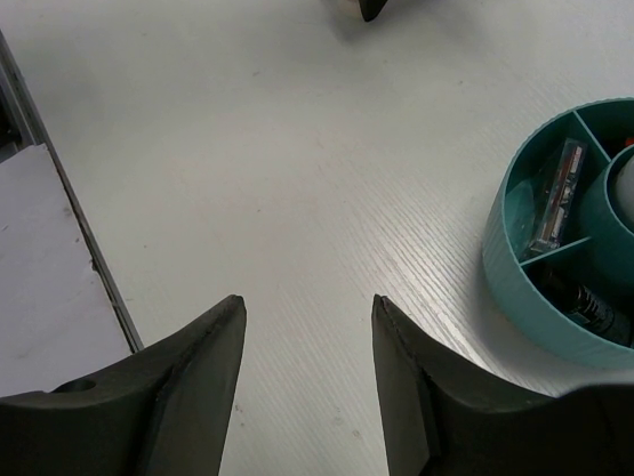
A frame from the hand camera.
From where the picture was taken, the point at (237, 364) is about 5.3 in away.
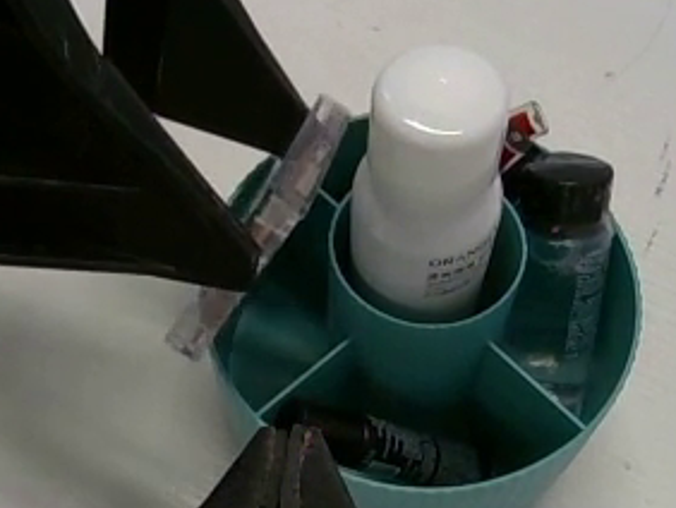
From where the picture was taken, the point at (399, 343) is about 11.4 in away.
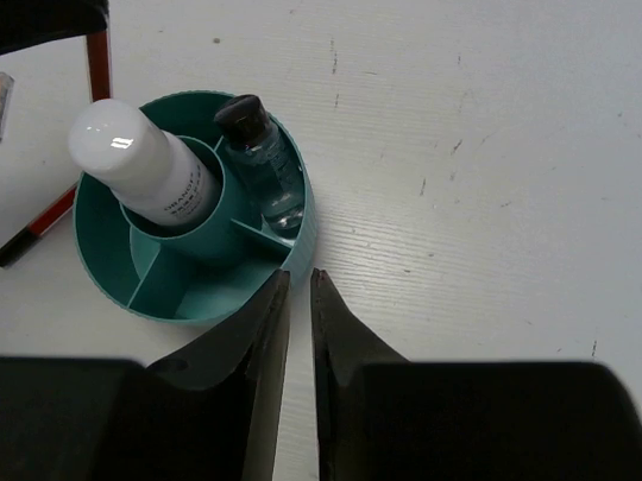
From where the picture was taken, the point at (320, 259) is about 14.3 in away.
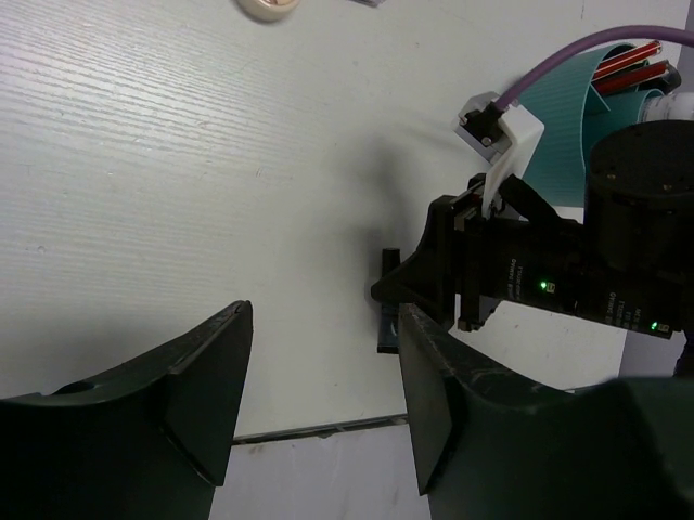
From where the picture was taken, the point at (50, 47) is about 9.2 in away.
